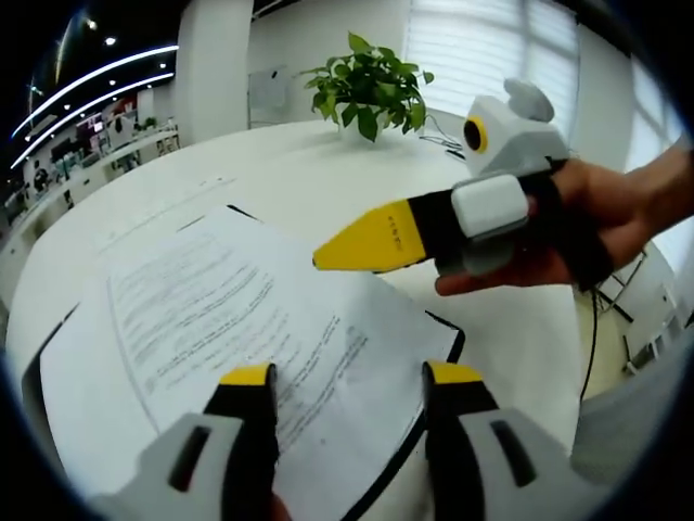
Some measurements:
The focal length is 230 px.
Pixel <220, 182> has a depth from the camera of 13.9 inches.
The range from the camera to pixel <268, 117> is 105.2 inches.
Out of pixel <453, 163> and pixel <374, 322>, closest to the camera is pixel <374, 322>.
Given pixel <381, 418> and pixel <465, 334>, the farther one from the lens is pixel <465, 334>.
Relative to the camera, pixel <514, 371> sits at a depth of 5.2 inches.
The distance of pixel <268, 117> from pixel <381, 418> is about 139.5 inches.
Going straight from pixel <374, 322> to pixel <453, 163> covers 25.3 inches.
